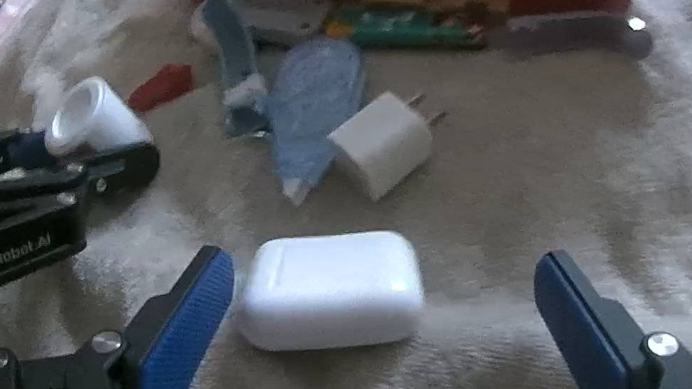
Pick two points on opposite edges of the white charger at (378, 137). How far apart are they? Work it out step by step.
Actual size ≈ 2.9 cm
Edge pixels: (357, 112), (408, 174)
Apparent size = √((408 - 357)² + (174 - 112)²) = 80 px
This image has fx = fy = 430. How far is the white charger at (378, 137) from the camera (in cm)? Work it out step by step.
Distance = focal length × actual size / apparent size = 430 × 2.9 / 80 = 15.6 cm
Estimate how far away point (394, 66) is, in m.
0.20
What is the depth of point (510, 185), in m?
0.16
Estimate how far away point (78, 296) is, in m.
0.13
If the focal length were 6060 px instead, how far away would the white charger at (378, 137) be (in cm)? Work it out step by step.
Distance = focal length × actual size / apparent size = 6060 × 2.9 / 80 = 219.7 cm
